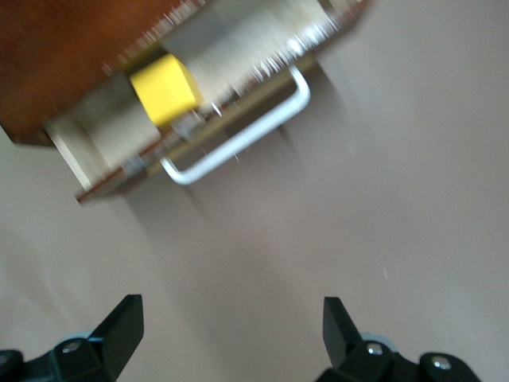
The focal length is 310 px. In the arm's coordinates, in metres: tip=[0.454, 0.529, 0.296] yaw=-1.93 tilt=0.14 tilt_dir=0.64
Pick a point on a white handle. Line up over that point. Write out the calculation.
White handle: pixel (292, 105)
Where the gripper would land: (271, 223)
Gap right in the picture ≈ 0.032 m
Gap up in the picture ≈ 0.138 m
Picture right, in the arm's axes = (cos(yaw), sin(yaw)) = (cos(-1.93), sin(-1.93)) = (-0.352, -0.936)
Picture up, in the arm's axes = (-sin(yaw), cos(yaw)) = (0.936, -0.352)
Move = gap right × picture right + gap up × picture up = 0.032 × (-0.352, -0.936) + 0.138 × (0.936, -0.352) = (0.118, -0.079) m
Target = tip + move = (0.454, 0.529) + (0.118, -0.079) = (0.572, 0.450) m
Length of the move = √(0.118² + (-0.079)²) = 0.142 m
Lined up before moving (within 0.02 m)? 0.142 ≥ 0.02, so no
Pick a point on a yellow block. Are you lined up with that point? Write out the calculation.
Yellow block: pixel (165, 87)
Where the gripper would land: (271, 223)
Gap right in the picture ≈ -0.089 m
Gap up in the picture ≈ 0.156 m
Picture right, in the arm's axes = (cos(yaw), sin(yaw)) = (cos(-1.93), sin(-1.93)) = (-0.352, -0.936)
Picture up, in the arm's axes = (-sin(yaw), cos(yaw)) = (0.936, -0.352)
Move = gap right × picture right + gap up × picture up = -0.089 × (-0.352, -0.936) + 0.156 × (0.936, -0.352) = (0.177, 0.028) m
Target = tip + move = (0.454, 0.529) + (0.177, 0.028) = (0.631, 0.557) m
Length of the move = √(0.177² + 0.028²) = 0.179 m
Lined up (within 0.02 m)? 0.179 ≥ 0.02, so no
